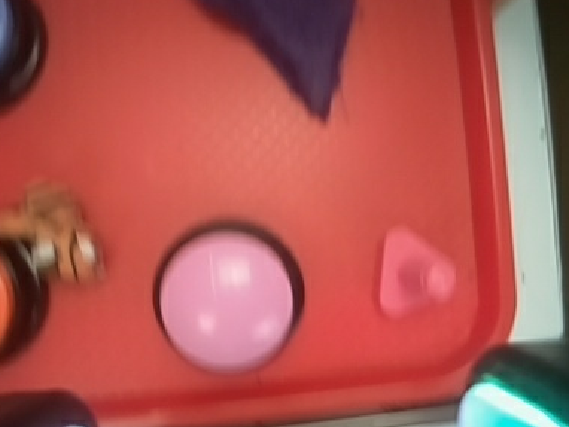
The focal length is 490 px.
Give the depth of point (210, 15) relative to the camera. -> 29.1 cm
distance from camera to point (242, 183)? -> 28.5 cm
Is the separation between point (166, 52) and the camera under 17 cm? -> no
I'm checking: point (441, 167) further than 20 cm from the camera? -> yes
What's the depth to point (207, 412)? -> 27.0 cm
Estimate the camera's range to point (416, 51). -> 29.6 cm
